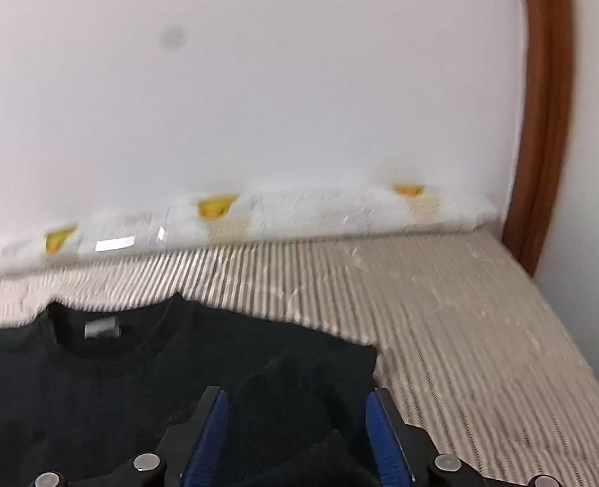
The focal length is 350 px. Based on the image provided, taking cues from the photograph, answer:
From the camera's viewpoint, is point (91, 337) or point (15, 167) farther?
point (15, 167)

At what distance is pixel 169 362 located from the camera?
0.272 m

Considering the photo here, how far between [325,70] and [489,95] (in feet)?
0.777

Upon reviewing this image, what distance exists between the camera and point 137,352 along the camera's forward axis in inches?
11.10

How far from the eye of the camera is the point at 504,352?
246 mm

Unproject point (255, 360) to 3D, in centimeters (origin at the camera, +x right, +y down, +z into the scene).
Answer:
(-3.5, 9.2, 26.7)

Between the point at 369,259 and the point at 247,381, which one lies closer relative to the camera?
the point at 247,381

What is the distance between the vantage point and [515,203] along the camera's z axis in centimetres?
47.2

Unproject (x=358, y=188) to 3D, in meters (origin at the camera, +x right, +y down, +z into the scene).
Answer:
(0.077, -0.074, 0.458)

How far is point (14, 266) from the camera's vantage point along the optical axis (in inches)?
16.61

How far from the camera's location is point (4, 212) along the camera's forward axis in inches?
17.15

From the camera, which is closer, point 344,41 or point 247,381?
point 247,381

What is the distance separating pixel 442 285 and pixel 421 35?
12.91 inches

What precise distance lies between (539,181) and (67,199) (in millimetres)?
716

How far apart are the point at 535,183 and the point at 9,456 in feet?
2.310

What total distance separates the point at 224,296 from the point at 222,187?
0.680 ft

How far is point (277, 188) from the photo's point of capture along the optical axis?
48.4 centimetres

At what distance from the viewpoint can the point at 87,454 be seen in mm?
189

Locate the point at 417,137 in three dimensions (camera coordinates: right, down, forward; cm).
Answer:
(16.1, -15.2, 45.7)

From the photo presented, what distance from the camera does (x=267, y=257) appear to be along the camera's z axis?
0.396m

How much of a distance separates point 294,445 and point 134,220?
1.258 ft
